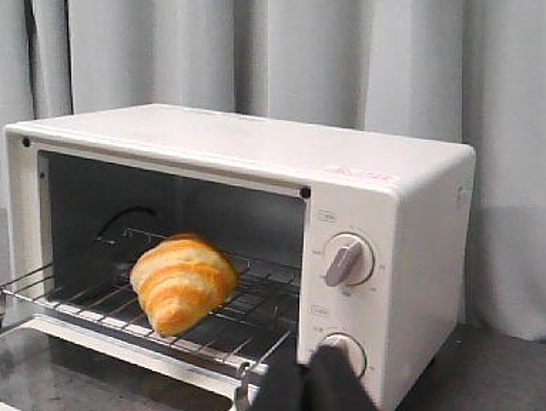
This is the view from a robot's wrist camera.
Q: does the spot at (235, 404) sit closer to the lens than the spot at (486, 307) does
(yes/no)
A: yes
Q: Do you think the spot at (308, 344) or the spot at (280, 326) is closer to the camera?
A: spot at (308, 344)
Q: The spot at (235, 404) and the spot at (177, 204): distance, in centimetres? Just the number.
A: 34.3
Q: Distance, the spot at (486, 307) to the spot at (308, 344), in centimetres? Just the number.
A: 32.0
Q: Can you tell me which is farther away, the spot at (211, 2) or the spot at (288, 348)?
A: spot at (211, 2)
Q: Can you measure the spot at (211, 2) to the spot at (288, 348), in centimetres? Just the number.
A: 44.6
